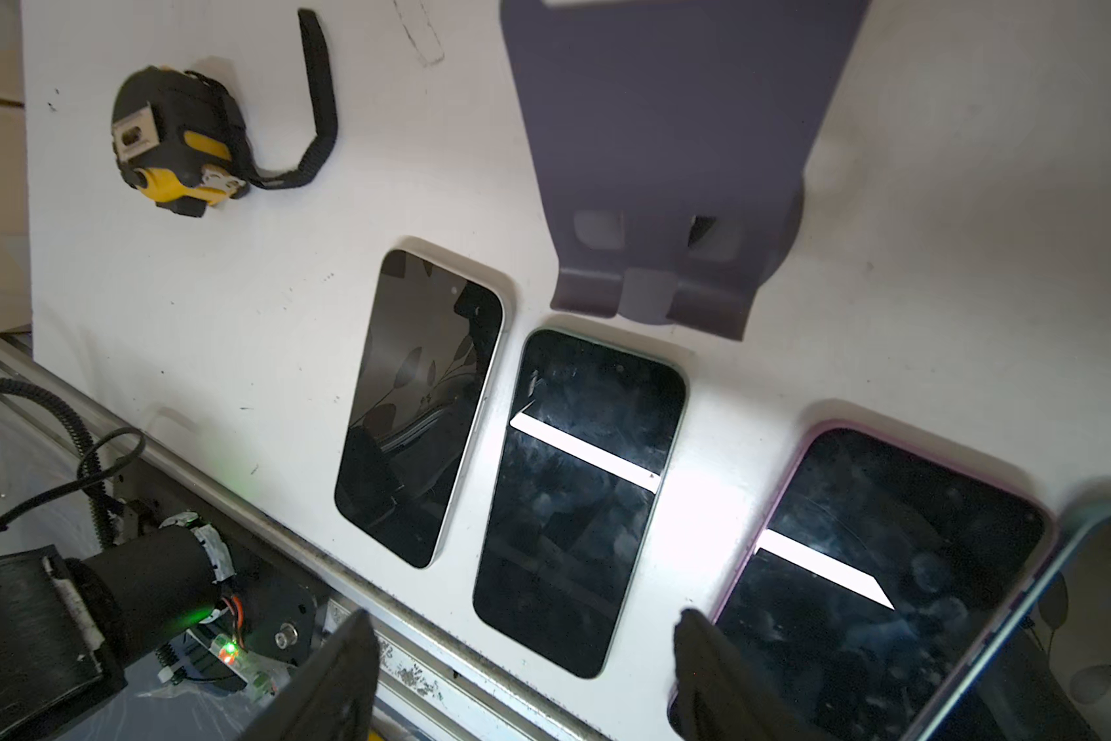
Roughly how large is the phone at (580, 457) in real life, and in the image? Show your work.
True span: about 14.5 cm
Edge pixels: (525, 647), (613, 348)
Span in the image = sqrt((613 - 525)^2 + (647 - 348)^2) = 312 px
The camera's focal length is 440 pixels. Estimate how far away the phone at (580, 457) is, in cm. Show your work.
Distance = focal length * true span / span in the image = 440 * 14.5 / 312 = 20.4 cm
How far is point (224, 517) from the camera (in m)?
0.294
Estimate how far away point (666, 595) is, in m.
0.195
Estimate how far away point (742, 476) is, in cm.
17.6
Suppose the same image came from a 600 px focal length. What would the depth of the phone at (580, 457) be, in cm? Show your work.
Distance = focal length * true span / span in the image = 600 * 14.5 / 312 = 27.9 cm
